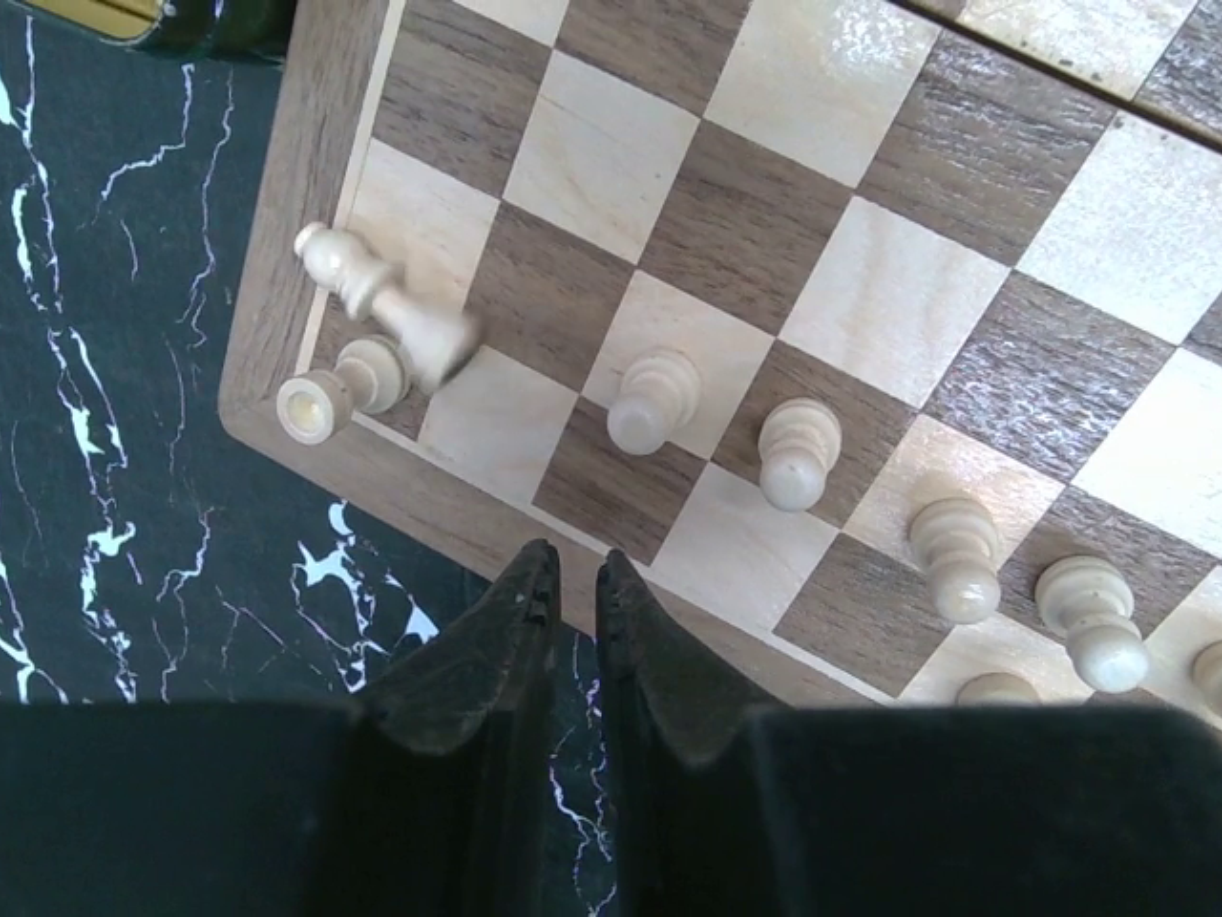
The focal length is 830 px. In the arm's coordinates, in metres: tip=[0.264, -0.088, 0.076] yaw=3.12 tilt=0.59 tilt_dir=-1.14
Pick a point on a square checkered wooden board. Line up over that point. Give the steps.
Square checkered wooden board: at (778, 186)
Spot straight below the gripper: (621, 492)
Error right in the image: about 0.029 m
Error up in the image: about 0.064 m
Image right, in the arm's axes = (cos(yaw), sin(yaw)) = (cos(3.12), sin(3.12)) = (-1.000, 0.022)
Image up, in the arm's axes = (-sin(yaw), cos(yaw)) = (-0.022, -1.000)
Move = error right * image right + error up * image up = 0.029 * (-1.000, 0.022) + 0.064 * (-0.022, -1.000) = (-0.030, -0.063) m
Goal = tip + move = (0.264, -0.088) + (-0.030, -0.063) = (0.234, -0.151) m
Length of the move = sqrt((-0.030)^2 + (-0.063)^2) = 0.070 m
Lined up to begin with (within 0.02 m)? 0.070 >= 0.02, so no
